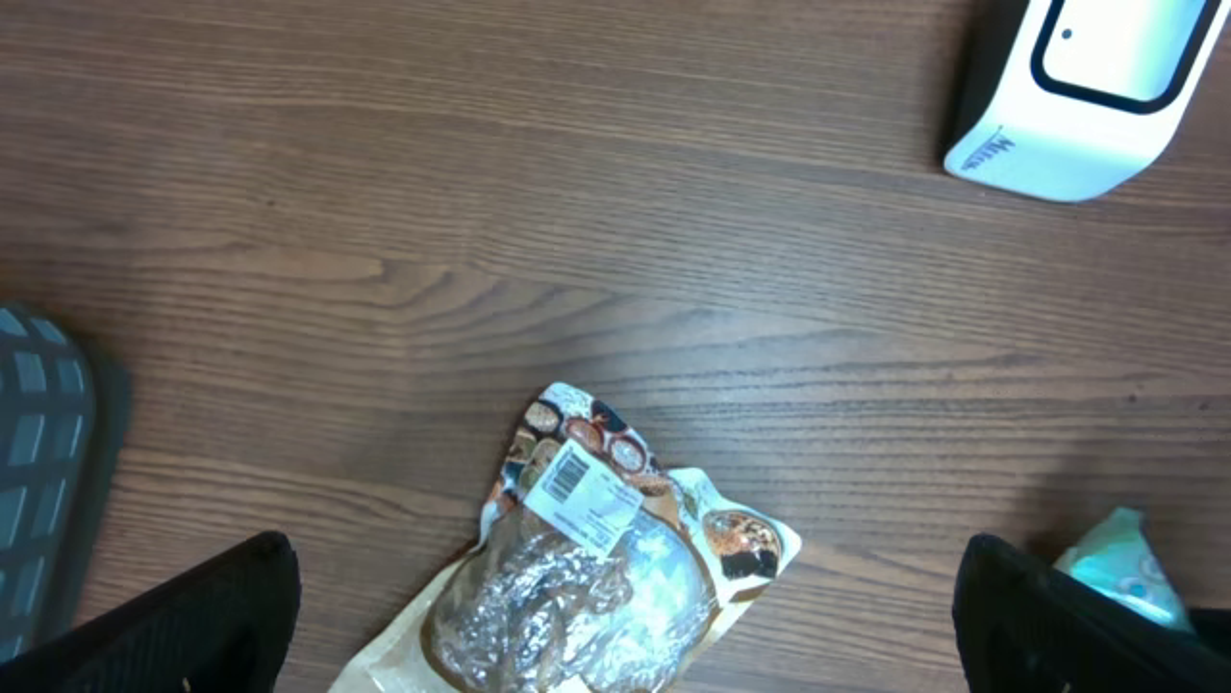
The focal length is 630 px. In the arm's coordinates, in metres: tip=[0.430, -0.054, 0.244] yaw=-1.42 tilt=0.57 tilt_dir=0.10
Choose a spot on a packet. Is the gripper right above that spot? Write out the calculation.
Packet: at (618, 566)
Going straight down, the gripper lands at: (602, 464)
Offset right in the image ≈ 0.009 m
Offset up in the image ≈ -0.050 m
Image right, in the arm's axes = (cos(yaw), sin(yaw)) = (cos(-1.42), sin(-1.42)) = (0.150, -0.989)
Image up, in the arm's axes = (-sin(yaw), cos(yaw)) = (0.989, 0.150)
Move = offset right × image right + offset up × image up = 0.009 × (0.150, -0.989) + (-0.050) × (0.989, 0.150) = (-0.048, -0.016) m
Goal = tip + move = (0.430, -0.054) + (-0.048, -0.016) = (0.382, -0.070) m
Distance to move = √((-0.048)² + (-0.016)²) = 0.051 m
Lined up (within 0.02 m)? 0.051 ≥ 0.02, so no
